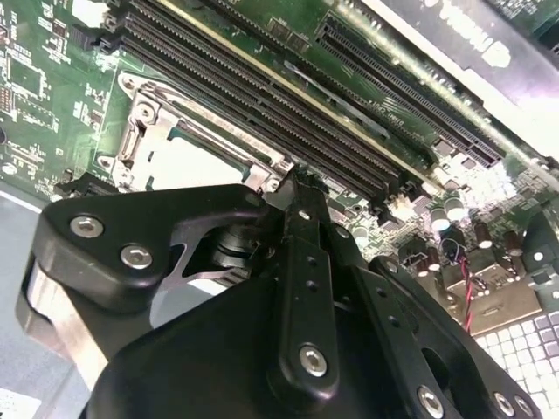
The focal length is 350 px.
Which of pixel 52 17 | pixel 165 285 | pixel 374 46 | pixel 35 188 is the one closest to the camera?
pixel 165 285

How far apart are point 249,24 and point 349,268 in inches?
3.75

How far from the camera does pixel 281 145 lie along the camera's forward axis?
0.163 metres

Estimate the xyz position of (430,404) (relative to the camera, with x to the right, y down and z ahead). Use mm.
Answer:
(28, 36, 62)

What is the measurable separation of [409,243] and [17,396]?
21.4cm

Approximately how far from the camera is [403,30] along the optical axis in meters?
0.060

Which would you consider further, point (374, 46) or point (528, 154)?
point (374, 46)

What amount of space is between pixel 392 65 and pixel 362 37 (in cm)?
1.4

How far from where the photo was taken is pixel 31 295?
0.074m

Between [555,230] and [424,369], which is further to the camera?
[555,230]

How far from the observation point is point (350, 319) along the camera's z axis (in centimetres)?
8.8

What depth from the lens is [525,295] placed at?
16.7 cm

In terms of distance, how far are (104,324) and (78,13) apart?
112 millimetres

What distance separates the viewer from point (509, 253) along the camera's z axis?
0.171m

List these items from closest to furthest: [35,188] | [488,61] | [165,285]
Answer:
1. [488,61]
2. [165,285]
3. [35,188]

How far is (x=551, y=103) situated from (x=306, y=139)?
3.96 inches

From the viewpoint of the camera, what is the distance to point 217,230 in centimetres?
10.6

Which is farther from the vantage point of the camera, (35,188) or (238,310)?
(35,188)

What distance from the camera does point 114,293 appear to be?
0.065 metres

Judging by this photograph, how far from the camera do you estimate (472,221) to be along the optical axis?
6.90 inches

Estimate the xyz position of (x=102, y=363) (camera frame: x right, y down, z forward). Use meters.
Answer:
(-0.031, 0.028, 0.061)

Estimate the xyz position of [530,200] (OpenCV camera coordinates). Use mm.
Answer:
(119, -4, 161)

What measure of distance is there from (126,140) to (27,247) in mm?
102
